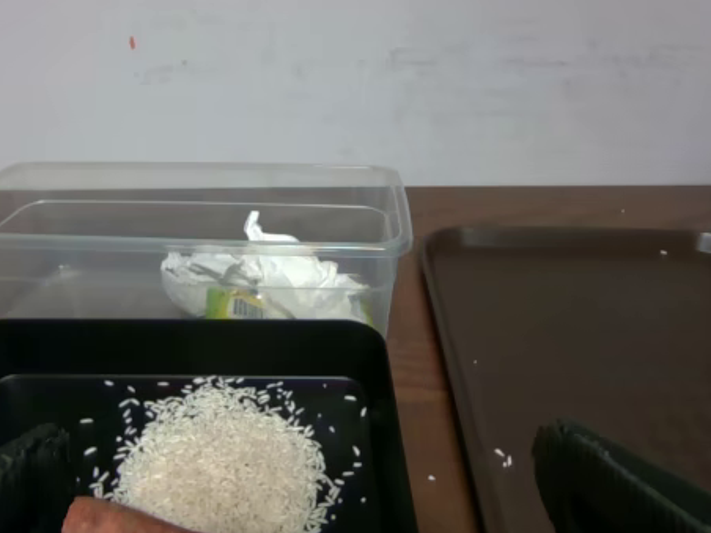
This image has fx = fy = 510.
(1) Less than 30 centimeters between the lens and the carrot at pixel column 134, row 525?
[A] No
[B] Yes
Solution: B
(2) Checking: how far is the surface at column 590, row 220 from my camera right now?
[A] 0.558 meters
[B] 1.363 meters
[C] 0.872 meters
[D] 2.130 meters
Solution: A
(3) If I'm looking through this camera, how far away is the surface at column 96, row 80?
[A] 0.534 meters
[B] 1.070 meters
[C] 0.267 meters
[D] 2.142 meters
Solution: A
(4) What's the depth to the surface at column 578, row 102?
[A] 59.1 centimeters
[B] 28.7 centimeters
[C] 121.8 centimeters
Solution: A
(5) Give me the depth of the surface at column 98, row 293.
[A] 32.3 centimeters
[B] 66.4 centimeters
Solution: A
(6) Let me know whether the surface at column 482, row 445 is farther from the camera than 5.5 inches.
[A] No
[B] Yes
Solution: B
